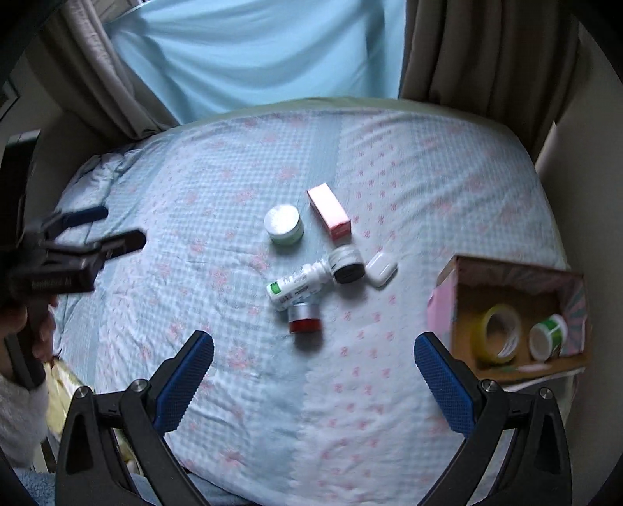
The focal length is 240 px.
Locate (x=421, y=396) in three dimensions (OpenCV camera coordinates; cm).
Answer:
(17.4, 20.9, 30.8)

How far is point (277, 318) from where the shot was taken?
15.95 inches

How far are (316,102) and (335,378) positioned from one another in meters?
0.719

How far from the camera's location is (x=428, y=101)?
1.948 ft

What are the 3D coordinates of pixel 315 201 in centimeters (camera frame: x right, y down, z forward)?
(0.8, -11.8, 43.9)

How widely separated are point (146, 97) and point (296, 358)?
125.2 cm

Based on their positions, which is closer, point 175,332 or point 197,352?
point 197,352

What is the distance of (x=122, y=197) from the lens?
0.650m

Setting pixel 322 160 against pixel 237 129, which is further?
pixel 237 129

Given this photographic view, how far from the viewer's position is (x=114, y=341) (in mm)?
447

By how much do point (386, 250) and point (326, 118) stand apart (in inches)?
16.30

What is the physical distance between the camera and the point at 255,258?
0.456 meters

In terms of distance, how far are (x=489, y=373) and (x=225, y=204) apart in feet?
2.075

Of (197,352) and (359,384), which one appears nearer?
(197,352)

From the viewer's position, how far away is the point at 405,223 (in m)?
0.423

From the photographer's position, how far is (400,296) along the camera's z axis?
1.242 feet

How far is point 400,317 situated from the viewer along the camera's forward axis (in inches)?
14.40

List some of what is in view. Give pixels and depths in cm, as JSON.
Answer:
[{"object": "carton", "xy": [506, 272], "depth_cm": 28.3}]
